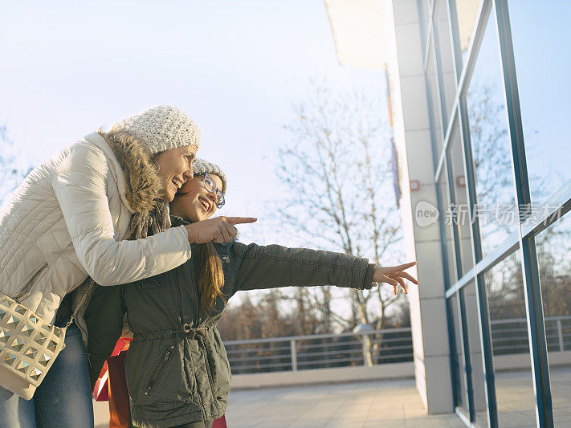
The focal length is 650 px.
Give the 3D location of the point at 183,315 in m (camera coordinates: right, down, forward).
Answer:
(-0.31, 0.31, 1.94)

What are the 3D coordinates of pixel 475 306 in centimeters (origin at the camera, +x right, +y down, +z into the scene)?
(121, 59, 414)

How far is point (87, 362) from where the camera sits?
6.23ft

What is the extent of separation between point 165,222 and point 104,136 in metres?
0.32

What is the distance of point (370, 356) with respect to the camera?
1450 cm

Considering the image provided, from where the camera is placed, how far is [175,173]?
1.92 metres

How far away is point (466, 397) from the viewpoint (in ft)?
16.6

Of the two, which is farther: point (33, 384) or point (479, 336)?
point (479, 336)

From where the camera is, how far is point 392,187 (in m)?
14.6

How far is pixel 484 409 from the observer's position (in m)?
4.04

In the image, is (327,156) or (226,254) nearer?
(226,254)

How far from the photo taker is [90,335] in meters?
1.92

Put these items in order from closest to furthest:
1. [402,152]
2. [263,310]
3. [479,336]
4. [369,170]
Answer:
[479,336] < [402,152] < [369,170] < [263,310]

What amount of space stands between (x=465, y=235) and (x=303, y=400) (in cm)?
520

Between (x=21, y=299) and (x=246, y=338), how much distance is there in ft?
54.7

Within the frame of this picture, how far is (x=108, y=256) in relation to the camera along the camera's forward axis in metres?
1.60

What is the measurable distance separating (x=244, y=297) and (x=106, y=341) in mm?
16196

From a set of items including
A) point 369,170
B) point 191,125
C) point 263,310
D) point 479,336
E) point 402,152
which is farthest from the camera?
point 263,310

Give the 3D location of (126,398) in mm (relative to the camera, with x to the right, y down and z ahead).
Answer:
(-497, 577, 2008)

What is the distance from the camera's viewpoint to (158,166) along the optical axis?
74.2 inches

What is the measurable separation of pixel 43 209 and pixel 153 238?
0.30 m

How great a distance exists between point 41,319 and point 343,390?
9.03 metres

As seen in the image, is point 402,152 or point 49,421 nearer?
point 49,421
